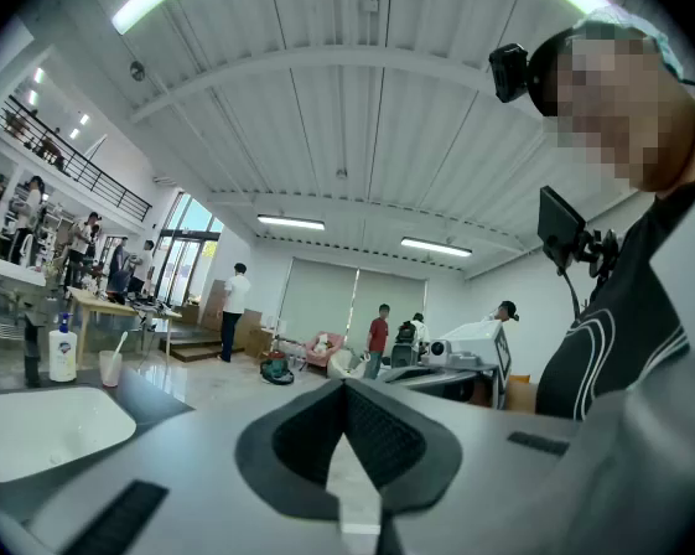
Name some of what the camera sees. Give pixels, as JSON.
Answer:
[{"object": "cup", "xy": [112, 368]}]

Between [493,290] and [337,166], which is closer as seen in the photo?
[337,166]

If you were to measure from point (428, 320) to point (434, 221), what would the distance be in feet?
7.927

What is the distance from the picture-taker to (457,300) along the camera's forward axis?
4.019m

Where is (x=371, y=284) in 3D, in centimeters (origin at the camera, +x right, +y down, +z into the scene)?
(54.1, 15.4, 427.4)

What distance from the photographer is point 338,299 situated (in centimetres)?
420.4

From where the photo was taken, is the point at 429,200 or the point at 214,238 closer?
the point at 429,200

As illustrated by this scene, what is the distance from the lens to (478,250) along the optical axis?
121.83 inches

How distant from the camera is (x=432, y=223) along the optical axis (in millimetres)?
2429

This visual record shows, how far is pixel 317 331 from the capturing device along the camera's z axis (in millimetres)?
4052

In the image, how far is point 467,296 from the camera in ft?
13.161

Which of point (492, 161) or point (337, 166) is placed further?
point (337, 166)

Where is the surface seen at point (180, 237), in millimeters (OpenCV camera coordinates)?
(-4758, -1235, 4218)

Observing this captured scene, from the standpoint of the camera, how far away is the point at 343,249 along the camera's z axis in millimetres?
4317

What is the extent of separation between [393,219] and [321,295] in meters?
2.434

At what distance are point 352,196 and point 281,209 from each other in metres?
1.273

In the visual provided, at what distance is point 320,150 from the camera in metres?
1.761

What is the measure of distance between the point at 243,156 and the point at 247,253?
2.819 meters
